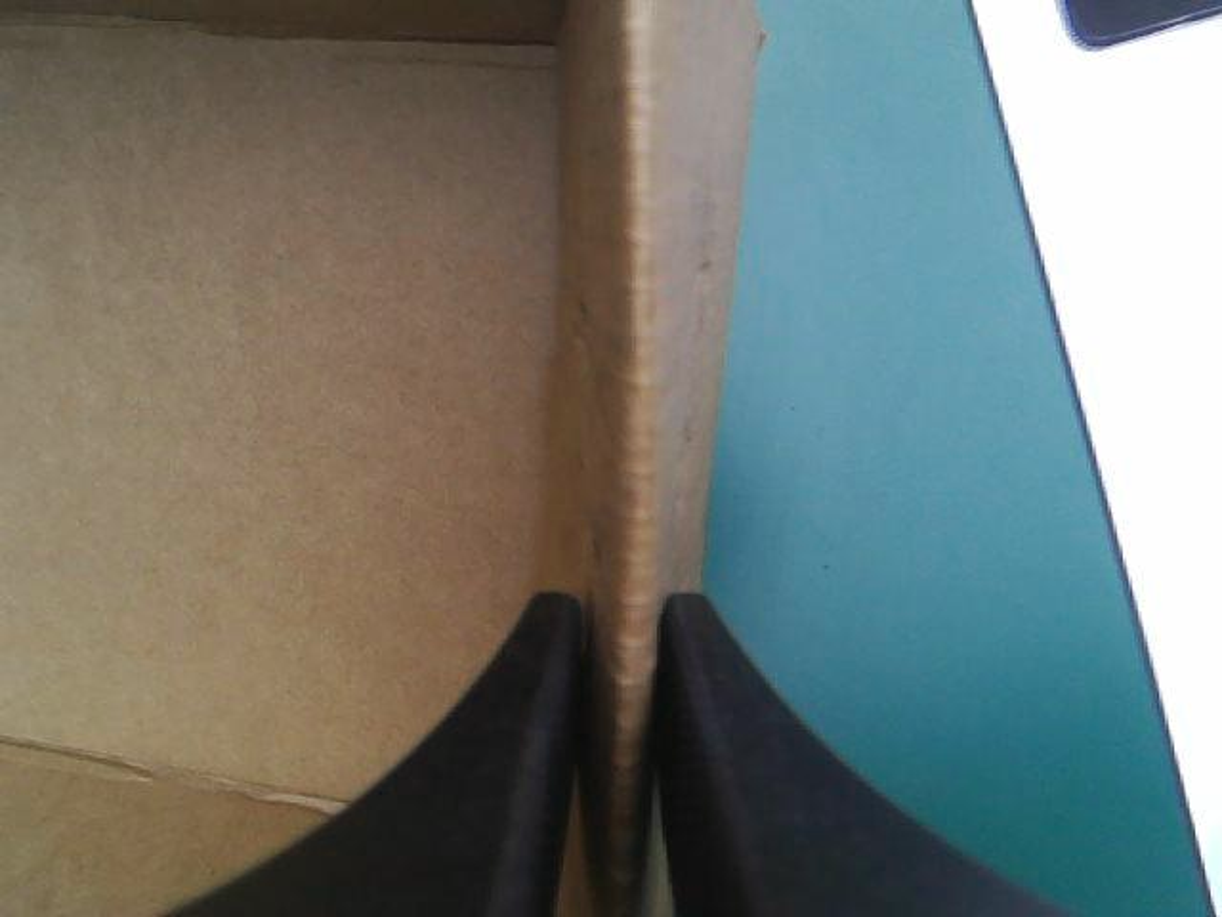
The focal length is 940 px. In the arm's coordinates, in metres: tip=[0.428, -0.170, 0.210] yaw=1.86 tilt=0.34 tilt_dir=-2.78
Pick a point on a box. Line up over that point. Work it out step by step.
Box: pixel (367, 276)
Spot straight below the gripper: (619, 662)
Gap right in the image ~ -0.051 m
Gap up in the image ~ 0.056 m
Image right, in the arm's axes = (cos(yaw), sin(yaw)) = (cos(1.86), sin(1.86)) = (-0.285, 0.958)
Image up, in the arm's axes = (-sin(yaw), cos(yaw)) = (-0.958, -0.285)
Move = gap right * image right + gap up * image up = -0.051 * (-0.285, 0.958) + 0.056 * (-0.958, -0.285) = (-0.039, -0.065) m
New position = tip + move = (0.428, -0.170) + (-0.039, -0.065) = (0.389, -0.235) m
Length of the move = sqrt((-0.039)**2 + (-0.065)**2) = 0.076 m
Lined up before moving (within 0.02 m)? 0.076 >= 0.02, so no
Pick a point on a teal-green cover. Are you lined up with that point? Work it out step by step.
Teal-green cover: pixel (913, 568)
Spot straight below the gripper: (619, 662)
Gap right in the image ~ 0.081 m
Gap up in the image ~ -0.012 m (measured in the arm's xy plane; from this camera angle, the point appears above the landing spot)
Image right, in the arm's axes = (cos(yaw), sin(yaw)) = (cos(1.86), sin(1.86)) = (-0.285, 0.958)
Image up, in the arm's axes = (-sin(yaw), cos(yaw)) = (-0.958, -0.285)
Move = gap right * image right + gap up * image up = 0.081 * (-0.285, 0.958) + (-0.012) * (-0.958, -0.285) = (-0.012, 0.081) m
New position = tip + move = (0.428, -0.170) + (-0.012, 0.081) = (0.416, -0.089) m
Length of the move = sqrt((-0.012)**2 + 0.081**2) = 0.082 m
Lined up (within 0.02 m)? 0.082 >= 0.02, so no
